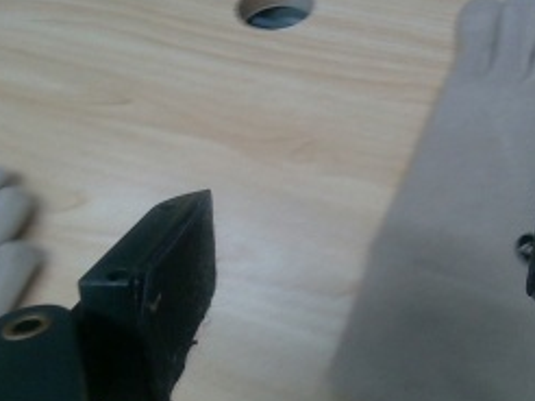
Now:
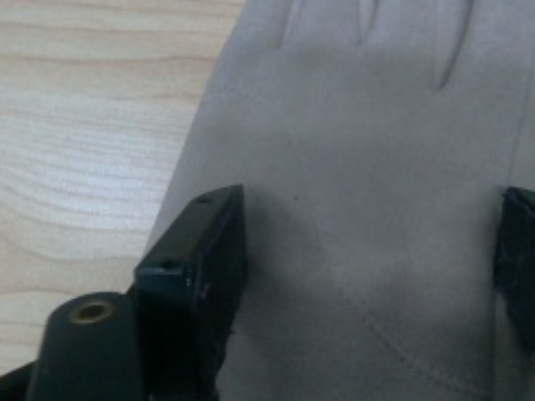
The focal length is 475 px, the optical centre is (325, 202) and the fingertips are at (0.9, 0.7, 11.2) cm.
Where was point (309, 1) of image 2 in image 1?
[497, 60]
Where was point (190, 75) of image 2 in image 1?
[422, 92]
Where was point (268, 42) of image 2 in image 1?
[473, 75]
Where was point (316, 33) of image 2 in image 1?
[499, 73]
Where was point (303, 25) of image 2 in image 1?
[492, 69]
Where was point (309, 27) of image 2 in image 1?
[496, 70]
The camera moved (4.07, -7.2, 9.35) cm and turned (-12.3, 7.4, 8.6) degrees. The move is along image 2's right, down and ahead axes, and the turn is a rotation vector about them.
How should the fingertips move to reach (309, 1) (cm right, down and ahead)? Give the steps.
Match in image 1: (497, 60)
Lens distortion: small
With the camera's turn undone = (497, 60) rotated by (12.3, -7.4, -8.6) degrees = (411, -75)
Parallax in x = 411 - 309 = 102 px
Pixels from centre = 411 - 325 = 86 px
Depth = (focal length * move right - pixels from centre * move ahead) / parallax = (475 * 4.07 - 86 * 9.35) / 102 = (1933.25 - 804.1) / 102 = 1129.15 / 102 = 11.1 cm
Right of the camera = (x - centre x) * depth / focal length = (309 - 325) * 11.1 / 475 = -0.4 cm
Down from the camera = (y - centre y) * depth / focal length = (1 - 202) * 11.1 / 475 = -4.7 cm
Offset = (right, down, depth) - fingertips = (-0.4, -4.7, 11.1) - (0.9, 0.7, 11.2) = (-1.3, -5.4, -0.1) cm
If I closed now, would that point be between the fingertips? no
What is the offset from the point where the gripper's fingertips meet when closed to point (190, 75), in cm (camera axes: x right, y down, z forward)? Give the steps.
Match in image 1: (422, 92)
Lens distortion: small
With the camera's turn undone = (422, 92) rotated by (12.3, -7.4, -8.6) degrees = (338, -30)
Parallax in x = 338 - 190 = 148 px
Pixels from centre = 338 - 325 = 13 px
Depth = (focal length * move right - pixels from centre * move ahead) / parallax = (475 * 4.07 - 13 * 9.35) / 148 = (1933.25 - 121.55) / 148 = 1811.7 / 148 = 12.2 cm
Right of the camera = (x - centre x) * depth / focal length = (190 - 325) * 12.2 / 475 = -3.5 cm
Down from the camera = (y - centre y) * depth / focal length = (75 - 202) * 12.2 / 475 = -3.3 cm
Offset = (right, down, depth) - fingertips = (-3.5, -3.3, 12.2) - (0.9, 0.7, 11.2) = (-4.4, -4.0, 1.0) cm
If I closed now, would that point be between the fingertips? no
